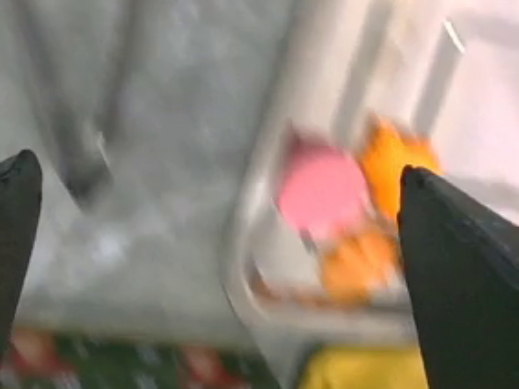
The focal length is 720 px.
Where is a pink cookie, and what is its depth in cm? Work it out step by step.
Location: (324, 198)
Endpoints: (308, 236), (339, 150)
Span in pixels = sqrt((339 - 308)^2 + (236 - 150)^2) = 91 px
Physical span: about 4.5 cm
Depth = focal length * physical span / span in pixels = 720 * 4.5 / 91 = 35.6 cm
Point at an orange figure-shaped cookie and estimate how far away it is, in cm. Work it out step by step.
Location: (360, 265)
Endpoints: (328, 294), (390, 238)
Span in pixels = sqrt((390 - 328)^2 + (294 - 238)^2) = 84 px
Physical span: about 4.4 cm
Depth = focal length * physical span / span in pixels = 720 * 4.4 / 84 = 37.7 cm
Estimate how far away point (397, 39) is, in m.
0.343
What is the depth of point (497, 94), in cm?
37.2
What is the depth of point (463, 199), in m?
0.122
